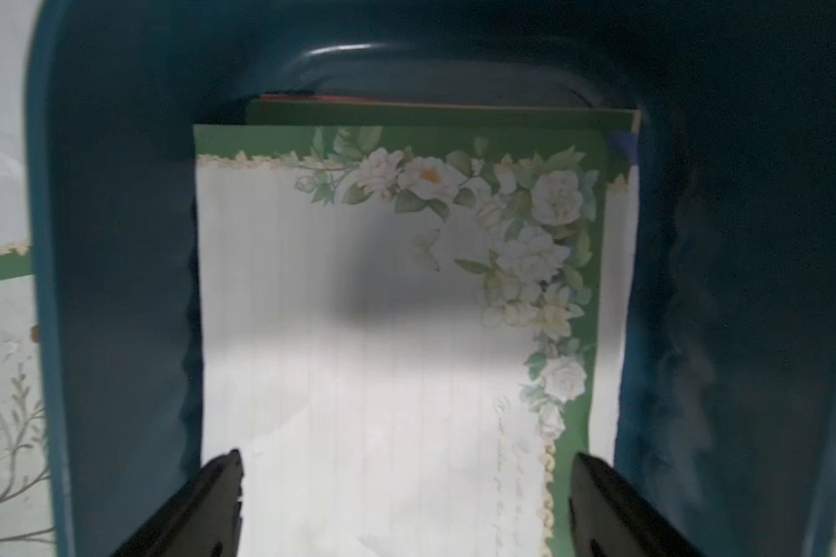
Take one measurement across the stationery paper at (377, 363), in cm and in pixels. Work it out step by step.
Physical span ~ 13.3 cm
Endpoints: (204, 363), (621, 363)
Span in pixels = 621 - 204 = 417 px
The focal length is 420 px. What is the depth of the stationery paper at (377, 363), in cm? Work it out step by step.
Distance = focal length * physical span / span in pixels = 420 * 13.3 / 417 = 13.4 cm
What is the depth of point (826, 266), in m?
0.081
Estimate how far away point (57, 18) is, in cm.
8.2
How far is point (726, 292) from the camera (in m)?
0.107
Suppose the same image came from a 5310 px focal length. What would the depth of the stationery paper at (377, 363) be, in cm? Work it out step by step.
Distance = focal length * physical span / span in pixels = 5310 * 13.3 / 417 = 169.4 cm
